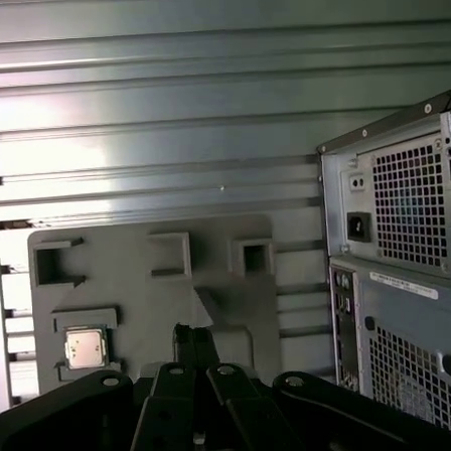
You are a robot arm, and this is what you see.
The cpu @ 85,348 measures 3.3 cm across.
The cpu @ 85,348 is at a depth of 34.1 cm.
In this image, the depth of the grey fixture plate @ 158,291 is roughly 35.5 cm.
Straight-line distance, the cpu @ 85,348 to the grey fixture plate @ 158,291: 7.9 cm.
